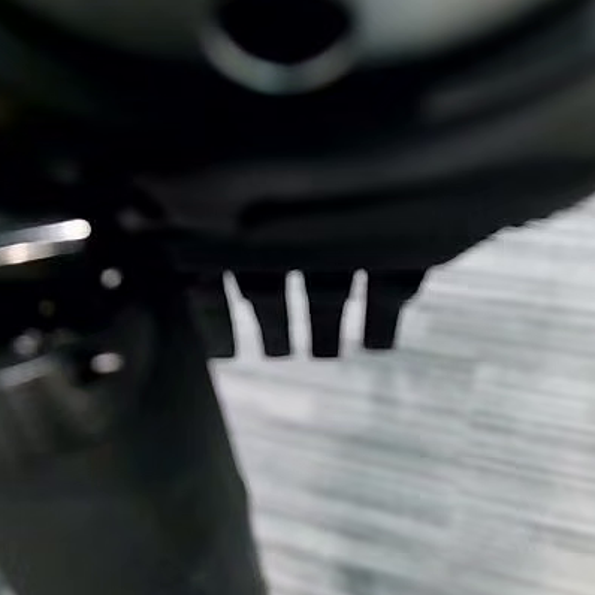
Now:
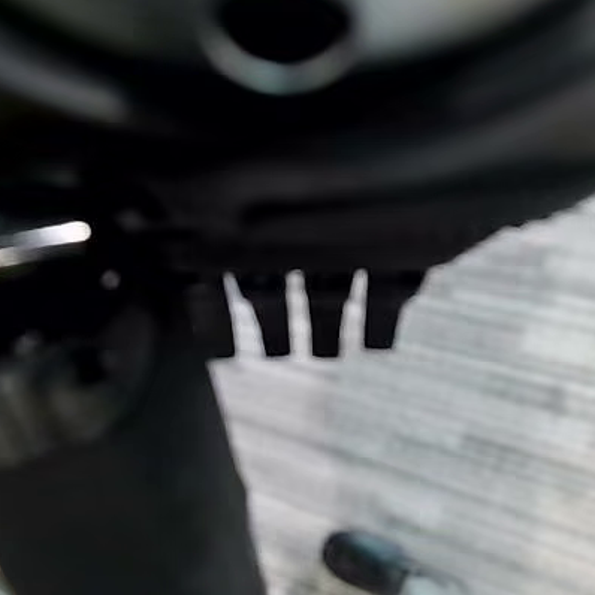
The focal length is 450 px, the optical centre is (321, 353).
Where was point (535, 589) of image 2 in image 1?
[383, 456]
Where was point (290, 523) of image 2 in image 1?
hidden
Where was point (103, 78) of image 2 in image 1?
on the gripper
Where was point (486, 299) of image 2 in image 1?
hidden
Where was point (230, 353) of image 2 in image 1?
on the gripper
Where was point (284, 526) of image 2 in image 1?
hidden
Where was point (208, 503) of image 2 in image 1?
on the gripper
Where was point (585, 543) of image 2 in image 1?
[420, 408]
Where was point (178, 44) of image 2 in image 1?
on the gripper
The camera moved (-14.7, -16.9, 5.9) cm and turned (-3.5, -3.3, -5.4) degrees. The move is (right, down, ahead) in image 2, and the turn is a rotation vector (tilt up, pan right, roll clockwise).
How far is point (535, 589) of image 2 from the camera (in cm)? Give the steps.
In image 1: (383, 456)
Lens distortion: small
Without the rotation = (383, 456) rotated by (3.5, 3.3, 5.4) degrees = (400, 435)
Parallax in y = 435 - 589 = -154 px
Pixels from centre = 435 - 353 = 82 px
Depth = (focal length * move down - pixels from centre * move ahead) / parallax = (450 * (-16.9) - 82 * 5.9) / (-154) = (-7605 - 483.8) / (-154) = -8088.8 / (-154) = 52.5 cm
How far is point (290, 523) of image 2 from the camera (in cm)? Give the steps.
In image 1: hidden, so can't triangulate
Depth ~ 62.0 cm
